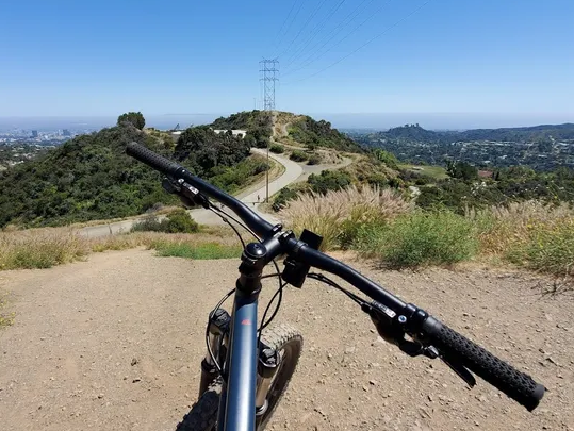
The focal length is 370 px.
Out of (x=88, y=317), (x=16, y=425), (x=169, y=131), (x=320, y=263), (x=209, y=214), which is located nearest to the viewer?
(x=320, y=263)

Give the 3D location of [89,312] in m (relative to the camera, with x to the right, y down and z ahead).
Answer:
(-2.51, 1.21, 4.61)

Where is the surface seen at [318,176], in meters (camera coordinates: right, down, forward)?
(2.38, -3.18, 28.87)

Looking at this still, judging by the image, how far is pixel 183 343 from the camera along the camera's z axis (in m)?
3.93

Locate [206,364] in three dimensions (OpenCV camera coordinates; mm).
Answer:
(-373, 665, 1696)

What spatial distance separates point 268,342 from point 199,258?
5.53m

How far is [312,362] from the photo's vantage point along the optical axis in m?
3.56

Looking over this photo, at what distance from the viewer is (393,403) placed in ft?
10.2

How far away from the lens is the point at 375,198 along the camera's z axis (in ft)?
24.9

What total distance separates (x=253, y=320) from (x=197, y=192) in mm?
715

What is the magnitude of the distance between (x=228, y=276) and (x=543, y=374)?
401 cm

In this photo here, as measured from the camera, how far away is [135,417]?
9.65 ft

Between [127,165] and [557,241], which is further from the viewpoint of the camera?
[127,165]

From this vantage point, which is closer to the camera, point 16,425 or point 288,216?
point 16,425

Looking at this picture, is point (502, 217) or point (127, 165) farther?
point (127, 165)

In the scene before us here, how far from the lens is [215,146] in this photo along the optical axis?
127 feet

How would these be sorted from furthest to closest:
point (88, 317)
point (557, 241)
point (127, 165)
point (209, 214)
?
point (127, 165), point (209, 214), point (557, 241), point (88, 317)

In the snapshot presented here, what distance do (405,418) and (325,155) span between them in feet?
126

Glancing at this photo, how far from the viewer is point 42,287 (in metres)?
5.39

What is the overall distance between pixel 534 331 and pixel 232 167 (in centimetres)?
3412

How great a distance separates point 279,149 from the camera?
45373 millimetres

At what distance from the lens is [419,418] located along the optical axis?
9.74 feet

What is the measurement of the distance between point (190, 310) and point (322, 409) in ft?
7.42
